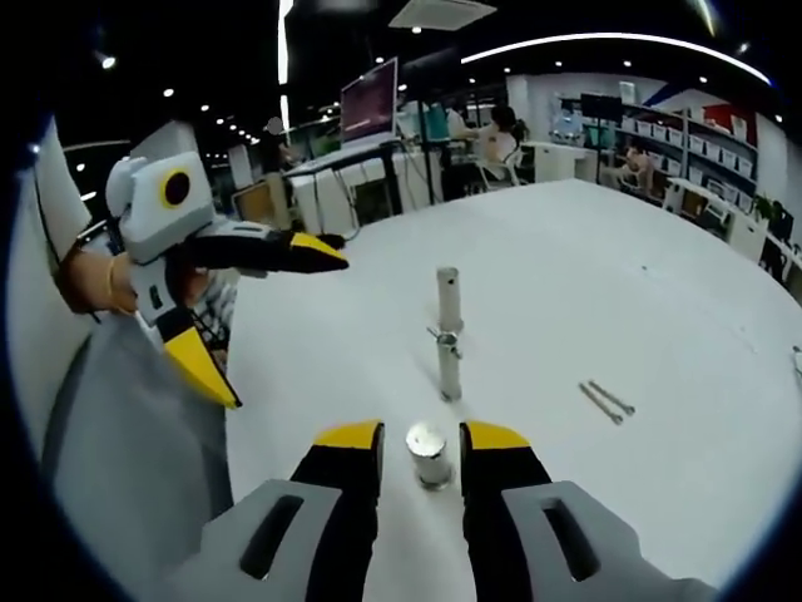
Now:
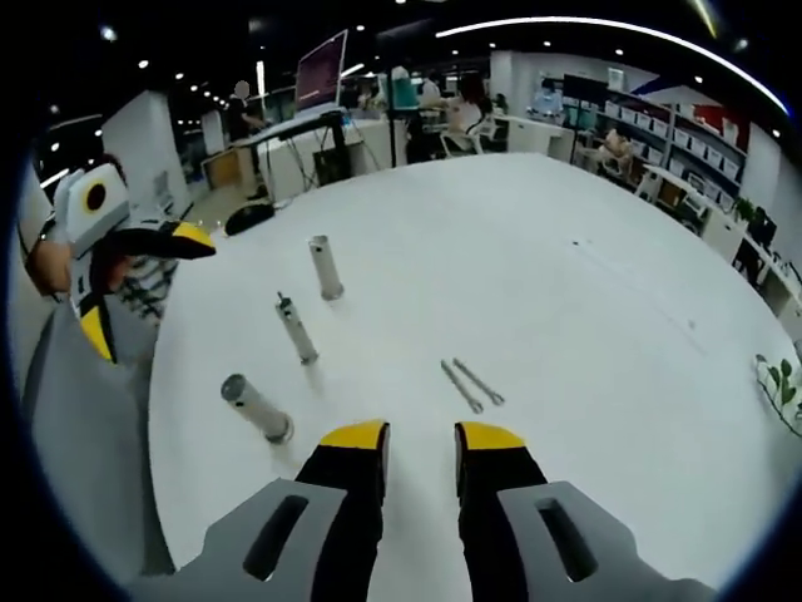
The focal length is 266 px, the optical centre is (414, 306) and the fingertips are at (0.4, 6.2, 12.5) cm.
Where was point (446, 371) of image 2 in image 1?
[585, 392]
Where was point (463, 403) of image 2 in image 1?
[604, 417]
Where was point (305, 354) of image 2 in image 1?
[449, 390]
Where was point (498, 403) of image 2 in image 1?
[630, 414]
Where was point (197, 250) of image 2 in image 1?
[322, 262]
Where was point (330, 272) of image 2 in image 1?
[454, 306]
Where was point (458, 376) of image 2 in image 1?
[596, 396]
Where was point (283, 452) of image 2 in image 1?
[438, 497]
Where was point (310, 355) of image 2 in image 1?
[455, 392]
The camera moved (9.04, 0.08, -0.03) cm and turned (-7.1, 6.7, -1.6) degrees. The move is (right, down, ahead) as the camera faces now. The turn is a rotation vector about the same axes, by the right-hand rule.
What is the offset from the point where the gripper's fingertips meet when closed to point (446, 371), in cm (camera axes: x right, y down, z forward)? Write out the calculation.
In image 1: (585, 392)
Lens distortion: too large to triangulate
Depth: about 19.8 cm
Right of the camera: about 2.5 cm
Down from the camera: about 5.0 cm
From the fingertips = (right, down, depth) - fingertips = (2.5, 5.0, 19.8) - (0.4, 6.2, 12.5) = (2.1, -1.2, 7.3) cm
Between the fingers? no
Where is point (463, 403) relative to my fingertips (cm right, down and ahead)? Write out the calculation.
In image 1: (604, 417)
Lens distortion: too large to triangulate
Depth: about 17.9 cm
Right of the camera: about 3.5 cm
Down from the camera: about 6.9 cm
From the fingertips = (right, down, depth) - fingertips = (3.5, 6.9, 17.9) - (0.4, 6.2, 12.5) = (3.1, 0.7, 5.4) cm
Between the fingers? no
